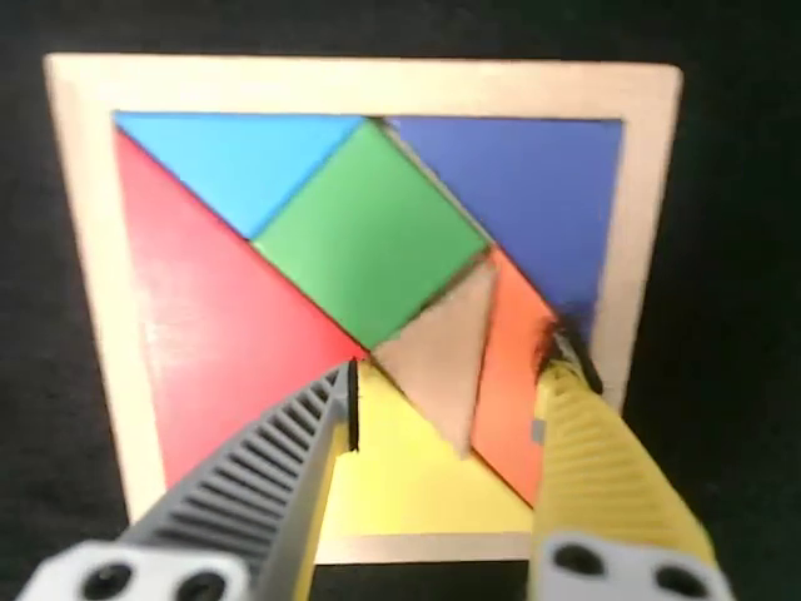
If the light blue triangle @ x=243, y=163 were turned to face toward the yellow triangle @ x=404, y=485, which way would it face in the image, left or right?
right
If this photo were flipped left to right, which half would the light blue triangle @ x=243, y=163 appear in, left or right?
right
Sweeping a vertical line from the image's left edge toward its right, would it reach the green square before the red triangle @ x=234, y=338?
no
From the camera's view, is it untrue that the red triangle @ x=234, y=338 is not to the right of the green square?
no
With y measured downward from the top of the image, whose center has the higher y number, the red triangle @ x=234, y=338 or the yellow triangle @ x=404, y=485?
the yellow triangle
